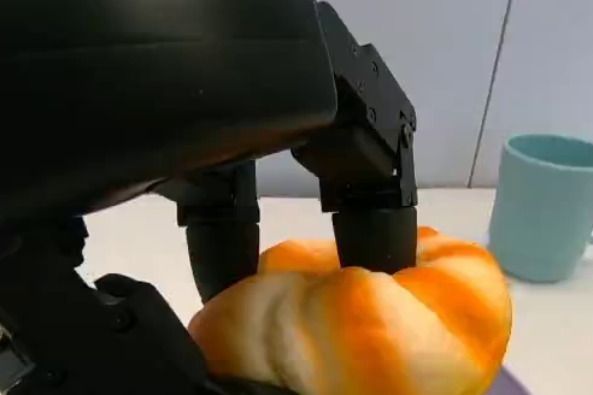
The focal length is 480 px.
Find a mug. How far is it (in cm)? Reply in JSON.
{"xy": [556, 178], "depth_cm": 31.8}
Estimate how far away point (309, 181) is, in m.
0.510
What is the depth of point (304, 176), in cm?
50.7
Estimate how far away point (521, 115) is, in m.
0.476
